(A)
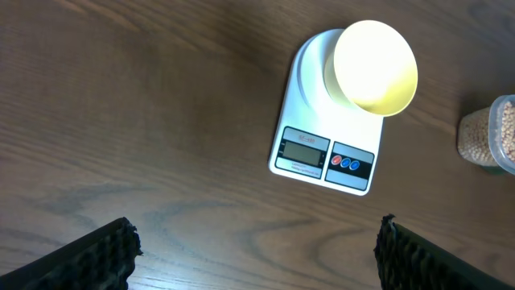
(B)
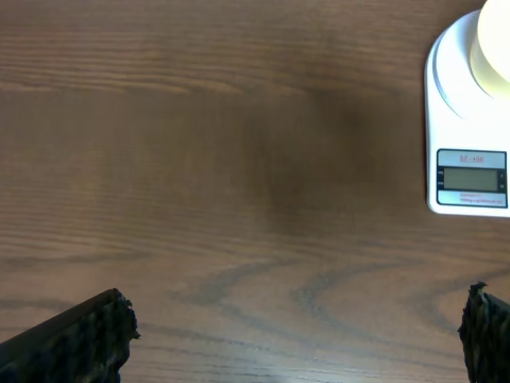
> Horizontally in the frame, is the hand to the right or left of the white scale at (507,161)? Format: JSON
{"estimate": "left"}
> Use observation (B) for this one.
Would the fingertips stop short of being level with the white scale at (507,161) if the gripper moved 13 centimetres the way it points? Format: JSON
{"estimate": true}
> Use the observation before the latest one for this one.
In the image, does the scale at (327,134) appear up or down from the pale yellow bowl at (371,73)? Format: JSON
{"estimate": "down"}
